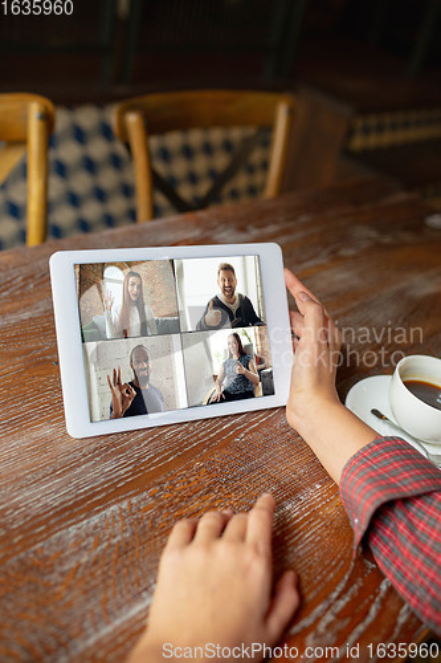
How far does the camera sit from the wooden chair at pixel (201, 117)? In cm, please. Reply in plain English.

154.0 centimetres, roughly.

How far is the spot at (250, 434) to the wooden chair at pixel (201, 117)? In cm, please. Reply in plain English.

About 90.2 centimetres.

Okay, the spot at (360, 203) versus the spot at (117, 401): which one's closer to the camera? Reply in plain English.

Should be the spot at (117, 401).

